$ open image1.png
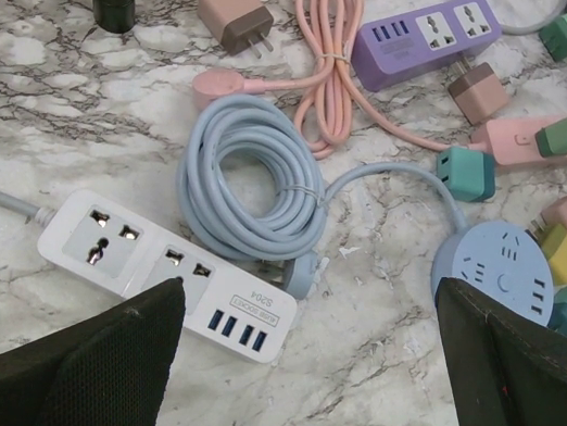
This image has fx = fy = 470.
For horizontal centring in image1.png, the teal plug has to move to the left.
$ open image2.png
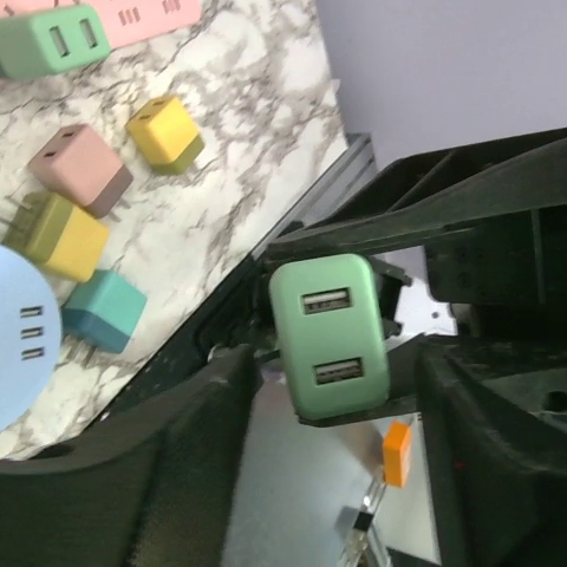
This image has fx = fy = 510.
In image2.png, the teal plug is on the left.
